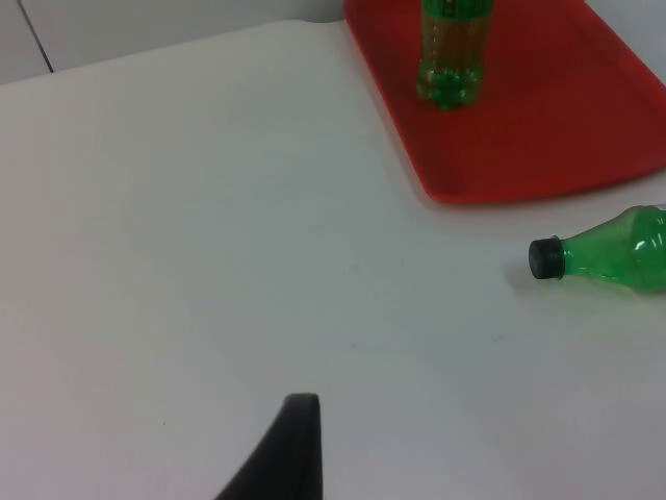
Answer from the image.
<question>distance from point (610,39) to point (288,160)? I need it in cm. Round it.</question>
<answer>Around 36 cm, point to point.</answer>
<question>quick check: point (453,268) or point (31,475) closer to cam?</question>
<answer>Point (31,475) is nearer.</answer>
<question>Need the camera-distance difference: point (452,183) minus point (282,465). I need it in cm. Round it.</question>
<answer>47 cm.</answer>
